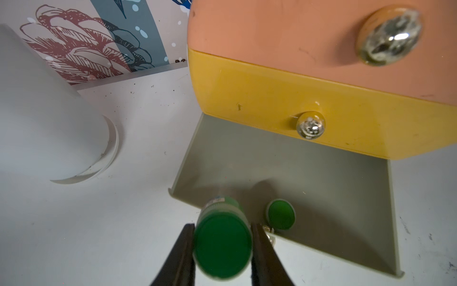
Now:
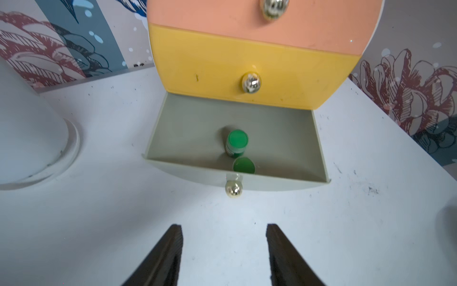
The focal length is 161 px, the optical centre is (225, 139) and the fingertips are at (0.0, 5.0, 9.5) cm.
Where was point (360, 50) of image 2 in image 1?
out of view
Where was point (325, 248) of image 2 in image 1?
out of view
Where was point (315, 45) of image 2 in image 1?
[433, 96]
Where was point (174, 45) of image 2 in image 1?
[216, 73]
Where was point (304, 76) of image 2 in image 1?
[394, 126]
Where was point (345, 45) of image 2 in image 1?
out of view
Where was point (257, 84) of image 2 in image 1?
[319, 130]
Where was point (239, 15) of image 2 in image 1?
[315, 50]
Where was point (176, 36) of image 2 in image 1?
[219, 65]
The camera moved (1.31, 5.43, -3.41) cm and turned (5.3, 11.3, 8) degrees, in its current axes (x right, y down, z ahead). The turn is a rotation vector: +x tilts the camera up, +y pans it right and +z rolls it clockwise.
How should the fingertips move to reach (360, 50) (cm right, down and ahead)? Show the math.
Same point in image 1: out of view, so can't triangulate
Depth by eye: about 15.9 cm
Right of the camera: about 13.4 cm
Down from the camera: about -8.3 cm
From the fingertips = (right, down, depth) - fingertips = (13.4, -8.3, 15.9) - (0.0, 5.0, 9.5) = (13.4, -13.3, 6.4) cm
Would the fingertips close on that exact spot? no
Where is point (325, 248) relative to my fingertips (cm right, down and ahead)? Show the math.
Same point in image 1: out of view, so can't triangulate
Depth by eye: about 24.1 cm
Right of the camera: about 15.1 cm
Down from the camera: about 15.4 cm
From the fingertips = (right, down, depth) - fingertips = (15.1, 15.4, 24.1) - (0.0, 5.0, 9.5) = (15.1, 10.4, 14.6) cm
Would the fingertips close on that exact spot? no
